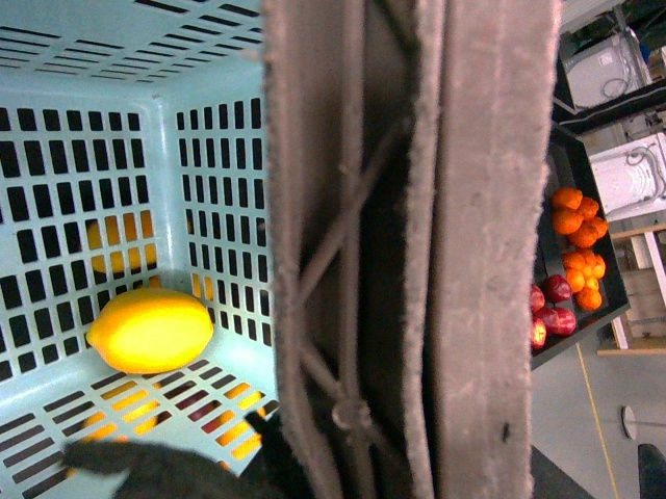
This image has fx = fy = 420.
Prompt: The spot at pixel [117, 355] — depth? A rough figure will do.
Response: 28 centimeters

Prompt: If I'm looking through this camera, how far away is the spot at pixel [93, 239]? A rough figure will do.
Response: 30 centimeters

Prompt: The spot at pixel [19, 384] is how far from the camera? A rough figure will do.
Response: 28 centimeters

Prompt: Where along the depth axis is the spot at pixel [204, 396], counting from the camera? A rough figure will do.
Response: 29 centimeters

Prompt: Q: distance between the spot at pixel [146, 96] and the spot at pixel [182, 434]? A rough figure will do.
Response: 24 centimeters

